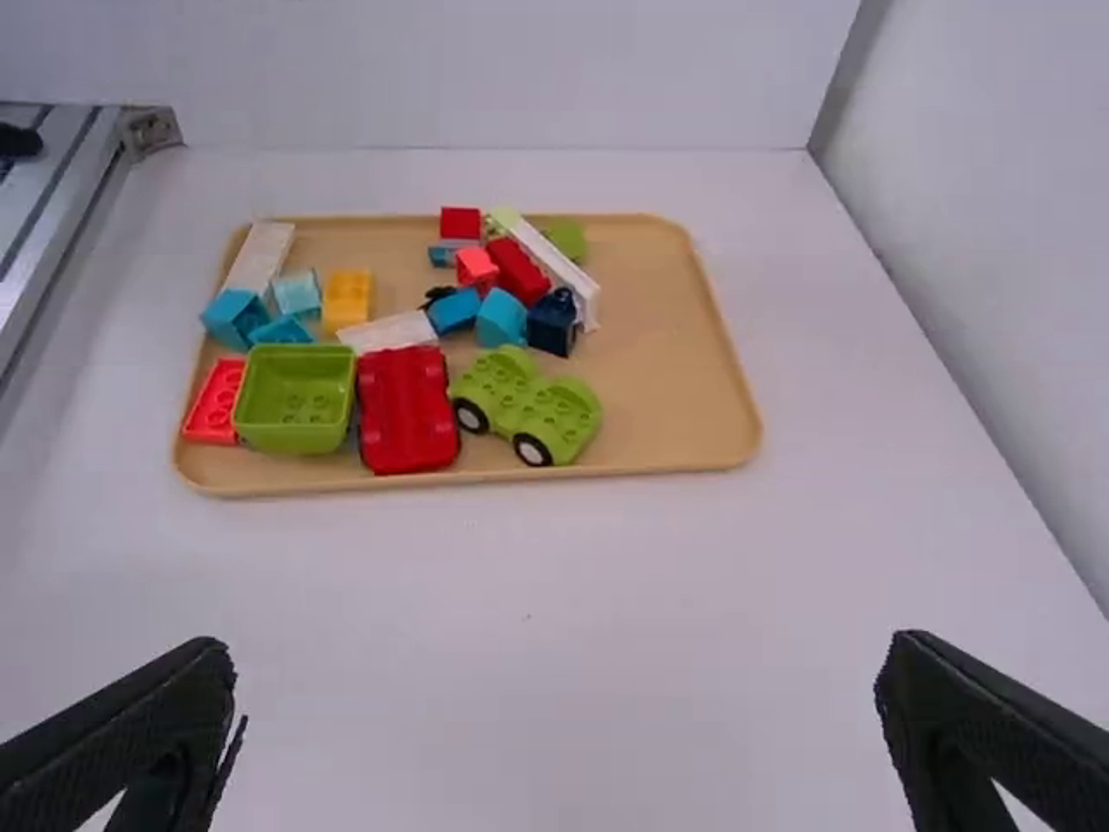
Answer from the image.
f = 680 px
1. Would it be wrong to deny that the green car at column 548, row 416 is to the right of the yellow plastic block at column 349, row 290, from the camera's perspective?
yes
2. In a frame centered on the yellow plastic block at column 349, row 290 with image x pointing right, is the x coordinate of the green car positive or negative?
positive
